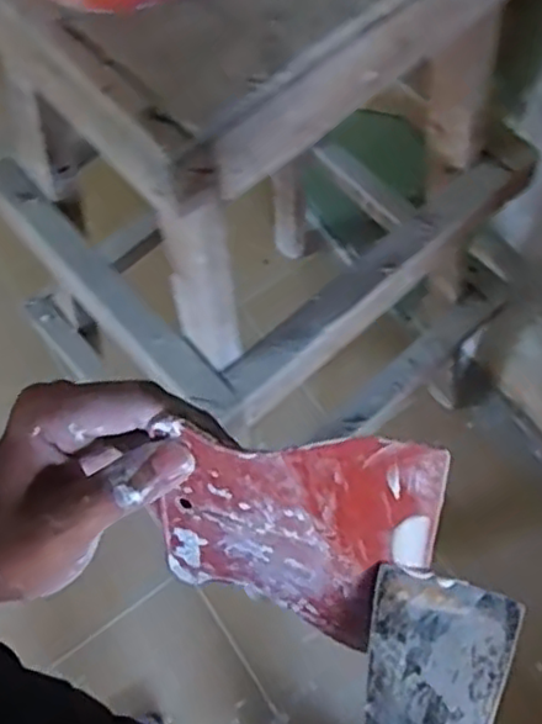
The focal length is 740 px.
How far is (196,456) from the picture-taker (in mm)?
277

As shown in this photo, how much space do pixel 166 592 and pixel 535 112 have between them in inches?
40.64

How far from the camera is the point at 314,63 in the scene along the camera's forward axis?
0.450 meters

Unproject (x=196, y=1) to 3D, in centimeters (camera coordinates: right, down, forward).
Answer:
(-4.8, -23.3, 45.5)

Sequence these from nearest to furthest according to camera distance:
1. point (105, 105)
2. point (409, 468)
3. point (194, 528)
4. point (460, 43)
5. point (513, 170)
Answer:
point (409, 468), point (194, 528), point (105, 105), point (460, 43), point (513, 170)

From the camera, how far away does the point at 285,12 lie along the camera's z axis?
45.6 centimetres

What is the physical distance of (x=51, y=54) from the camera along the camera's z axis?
1.482 ft

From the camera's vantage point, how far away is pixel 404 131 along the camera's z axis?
5.747 ft

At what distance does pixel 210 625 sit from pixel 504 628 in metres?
1.200

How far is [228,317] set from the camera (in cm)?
66.0

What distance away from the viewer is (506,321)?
1245mm

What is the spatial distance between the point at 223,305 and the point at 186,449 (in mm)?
371

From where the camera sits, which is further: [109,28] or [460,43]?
[460,43]

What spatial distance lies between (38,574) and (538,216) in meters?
0.911

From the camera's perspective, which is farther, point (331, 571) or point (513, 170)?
point (513, 170)

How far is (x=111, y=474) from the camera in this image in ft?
0.906

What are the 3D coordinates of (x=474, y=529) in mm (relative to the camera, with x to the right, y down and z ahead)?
(397, 323, 1509)

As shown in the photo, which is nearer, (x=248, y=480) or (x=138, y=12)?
(x=248, y=480)

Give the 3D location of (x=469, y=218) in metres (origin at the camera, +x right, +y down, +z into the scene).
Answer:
(0.212, -0.153, 0.786)

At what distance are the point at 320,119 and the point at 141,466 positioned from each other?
0.304 m

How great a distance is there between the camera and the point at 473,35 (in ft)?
2.129

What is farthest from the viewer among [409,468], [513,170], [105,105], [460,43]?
[513,170]
